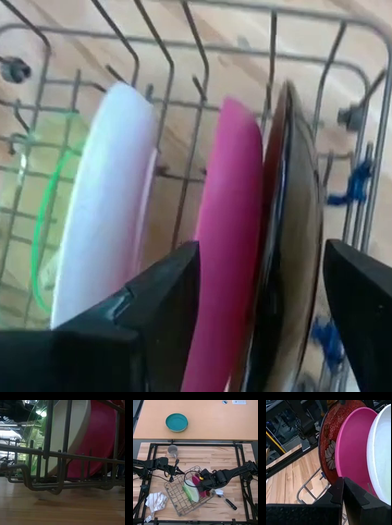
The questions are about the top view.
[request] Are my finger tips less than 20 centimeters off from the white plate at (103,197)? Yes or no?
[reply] Yes.
